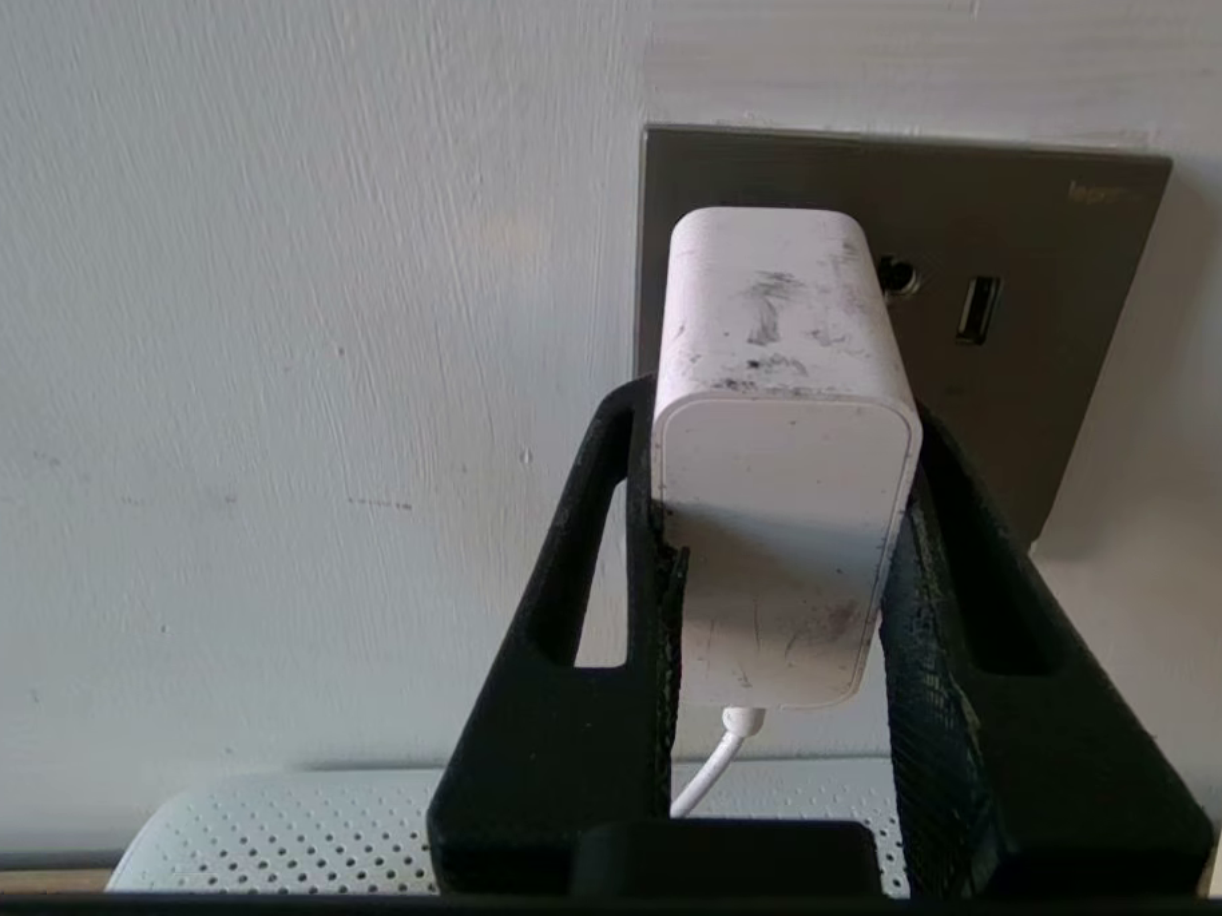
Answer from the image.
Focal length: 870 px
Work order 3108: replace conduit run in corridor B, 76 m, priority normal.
Q: How far into the scene is the adapter @ (786, 449), counting from the camera? Measure in cm. No need to be exact.
A: 10
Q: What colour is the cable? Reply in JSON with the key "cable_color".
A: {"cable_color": "white"}
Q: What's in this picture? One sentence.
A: A black two-finger gripper is holding a scuffed white power adapter at a dark wall socket plate.
Q: Need to know how long the adapter @ (786, 449) is before moving on. Measure in cm. No need to be exact.
A: 7
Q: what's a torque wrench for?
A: It tightens a bolt or nut to a set torque.
Q: What is the true 3D distance from the wall socket @ (1008, 262) to the adapter @ (786, 449)? Measure in cm. No need to be exact.
A: 7
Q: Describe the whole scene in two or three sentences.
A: A black gripper has its two fingers on either side of a white power adapter, which sits in front of a dark metallic outlet plate on a pale painted wall. A white cable runs down from the adapter. Below it is a white object with a pattern of small holes, partly hidden by the gripper.
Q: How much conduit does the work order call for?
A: The work order calls for 76 m of conduit.
Q: How wide should I open the fingers to get around the adapter @ (786, 449)? Measure in cm. No need to be exact.
A: 3
